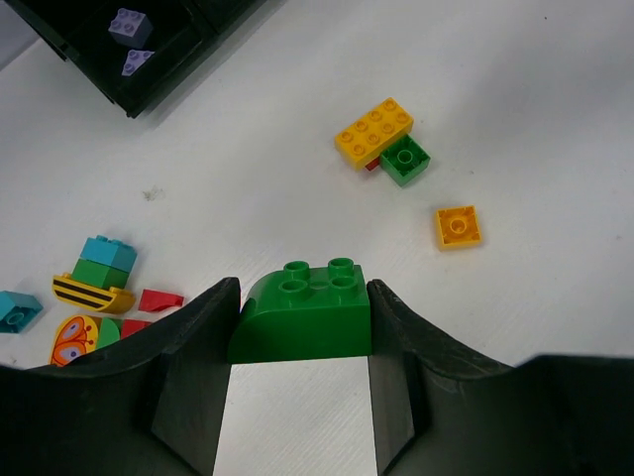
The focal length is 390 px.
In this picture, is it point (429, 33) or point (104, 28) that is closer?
point (429, 33)

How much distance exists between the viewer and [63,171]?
1.296 ft

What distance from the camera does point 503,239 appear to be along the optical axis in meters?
0.331

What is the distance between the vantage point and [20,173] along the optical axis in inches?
15.73

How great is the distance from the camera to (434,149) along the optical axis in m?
0.360

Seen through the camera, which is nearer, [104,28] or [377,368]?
[377,368]

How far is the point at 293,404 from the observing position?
312 millimetres

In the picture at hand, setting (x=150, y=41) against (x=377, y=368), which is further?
(x=150, y=41)

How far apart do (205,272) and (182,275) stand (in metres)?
0.021

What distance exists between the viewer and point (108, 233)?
0.370 metres

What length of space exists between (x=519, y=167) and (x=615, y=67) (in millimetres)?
140

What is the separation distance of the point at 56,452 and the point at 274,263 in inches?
11.63

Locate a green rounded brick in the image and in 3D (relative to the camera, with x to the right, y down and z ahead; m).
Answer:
(302,317), at (-0.003, 0.023, 0.118)

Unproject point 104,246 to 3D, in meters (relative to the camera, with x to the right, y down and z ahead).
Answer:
(-0.181, 0.002, 0.333)

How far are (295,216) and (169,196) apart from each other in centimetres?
12.6

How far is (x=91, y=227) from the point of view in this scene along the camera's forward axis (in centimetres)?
37.4

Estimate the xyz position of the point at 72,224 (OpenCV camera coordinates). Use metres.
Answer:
(-0.236, -0.019, 0.377)

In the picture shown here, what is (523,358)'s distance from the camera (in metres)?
0.304
